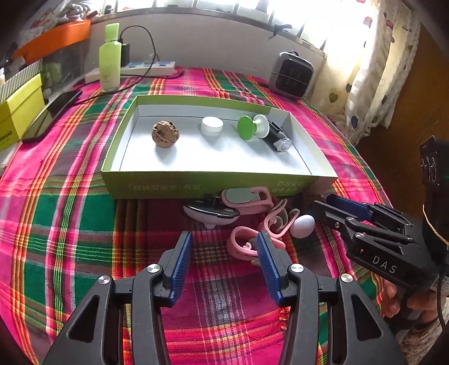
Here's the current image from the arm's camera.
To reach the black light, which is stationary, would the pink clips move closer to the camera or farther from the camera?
farther
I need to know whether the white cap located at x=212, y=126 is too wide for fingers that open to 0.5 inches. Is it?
Yes
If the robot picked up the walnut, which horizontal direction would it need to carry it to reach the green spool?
right
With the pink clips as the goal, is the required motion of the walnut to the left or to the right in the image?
right
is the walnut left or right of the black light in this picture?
left
